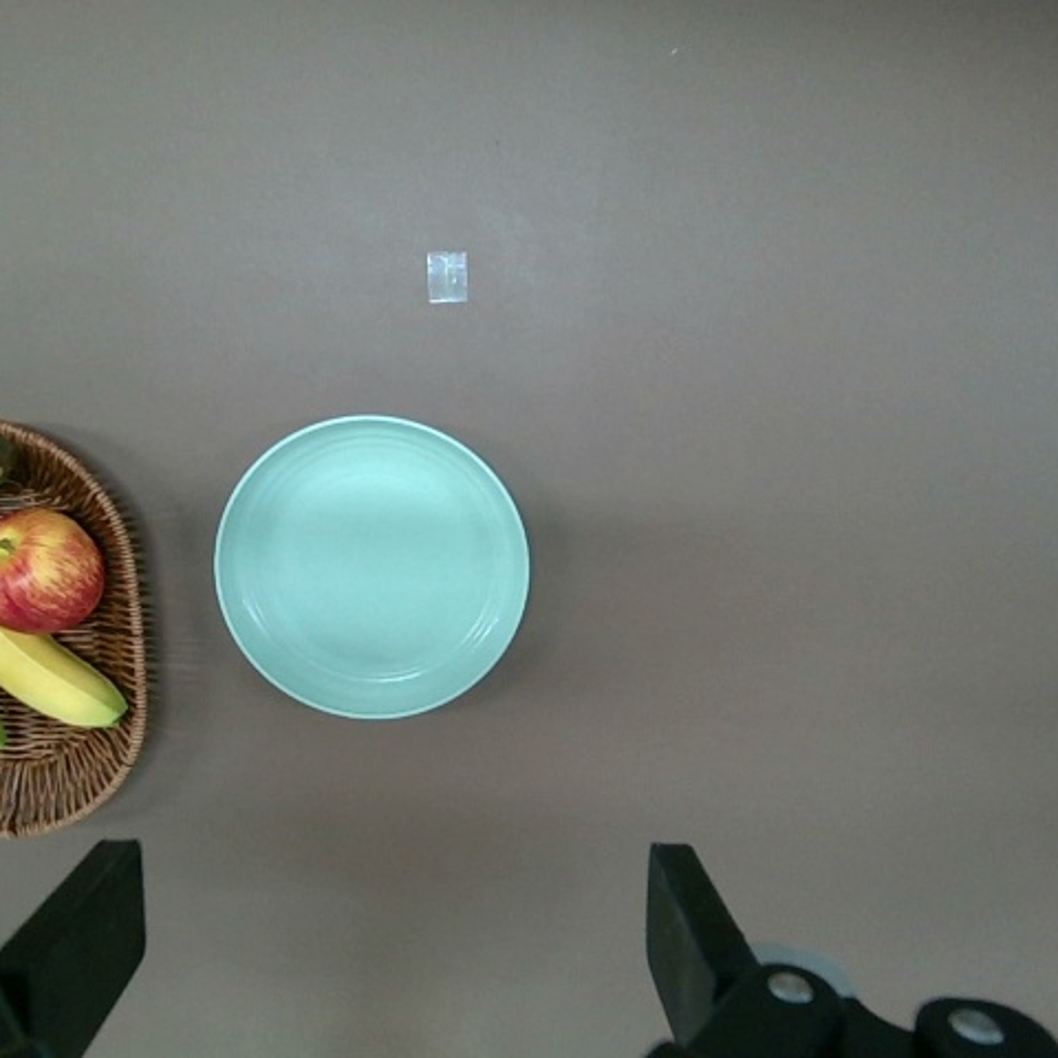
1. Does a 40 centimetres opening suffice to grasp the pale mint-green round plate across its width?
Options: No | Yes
Yes
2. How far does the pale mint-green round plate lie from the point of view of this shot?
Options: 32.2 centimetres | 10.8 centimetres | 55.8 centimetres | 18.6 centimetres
55.8 centimetres
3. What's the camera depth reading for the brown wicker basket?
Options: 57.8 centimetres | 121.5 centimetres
57.8 centimetres
